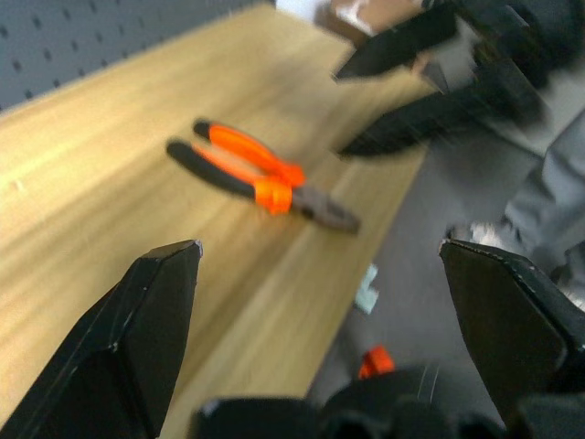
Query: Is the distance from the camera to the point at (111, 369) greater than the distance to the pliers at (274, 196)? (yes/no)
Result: no
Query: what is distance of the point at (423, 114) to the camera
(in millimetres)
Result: The point at (423, 114) sits about 147 mm away.
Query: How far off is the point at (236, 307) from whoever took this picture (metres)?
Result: 0.218 m.
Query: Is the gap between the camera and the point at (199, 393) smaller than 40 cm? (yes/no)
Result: yes
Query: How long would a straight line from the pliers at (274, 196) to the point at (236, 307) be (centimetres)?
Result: The distance is about 8.4 cm.
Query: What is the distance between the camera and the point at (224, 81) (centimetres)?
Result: Somewhere near 34.5 cm.
